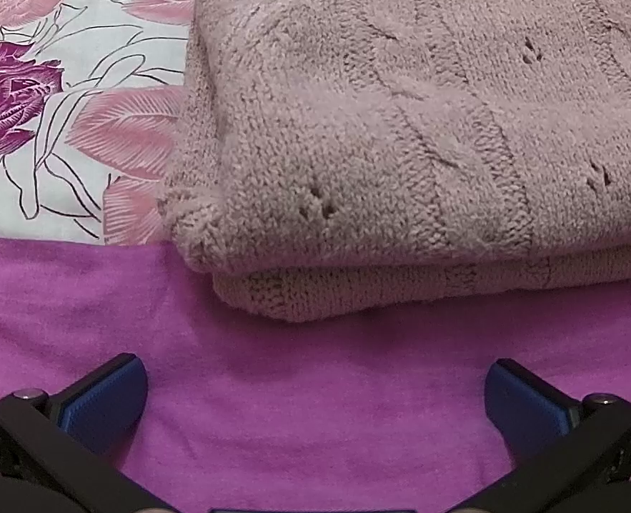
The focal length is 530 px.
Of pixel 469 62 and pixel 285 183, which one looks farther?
pixel 469 62

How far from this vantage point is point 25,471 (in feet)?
0.253

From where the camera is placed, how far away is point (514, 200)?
0.400 feet

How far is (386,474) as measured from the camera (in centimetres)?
11.6

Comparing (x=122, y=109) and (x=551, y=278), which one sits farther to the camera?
(x=122, y=109)

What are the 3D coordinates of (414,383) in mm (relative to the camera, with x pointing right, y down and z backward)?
(25, 32, -129)

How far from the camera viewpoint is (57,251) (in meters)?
0.144

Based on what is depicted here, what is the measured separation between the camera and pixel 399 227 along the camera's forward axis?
0.121 m

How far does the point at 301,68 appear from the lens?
0.131 meters

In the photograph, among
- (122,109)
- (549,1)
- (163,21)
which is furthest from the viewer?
(163,21)

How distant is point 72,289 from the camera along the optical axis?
0.138 metres

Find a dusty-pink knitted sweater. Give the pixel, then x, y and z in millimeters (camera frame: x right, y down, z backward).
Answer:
(466, 76), at (43, -50, -141)

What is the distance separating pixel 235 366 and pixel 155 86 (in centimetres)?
11.4

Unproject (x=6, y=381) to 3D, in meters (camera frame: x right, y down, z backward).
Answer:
(-0.081, 0.034, -0.121)

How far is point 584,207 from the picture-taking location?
0.402 feet

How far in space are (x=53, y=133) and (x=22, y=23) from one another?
0.101m

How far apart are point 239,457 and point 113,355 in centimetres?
4.2

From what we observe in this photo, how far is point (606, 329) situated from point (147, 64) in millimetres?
187
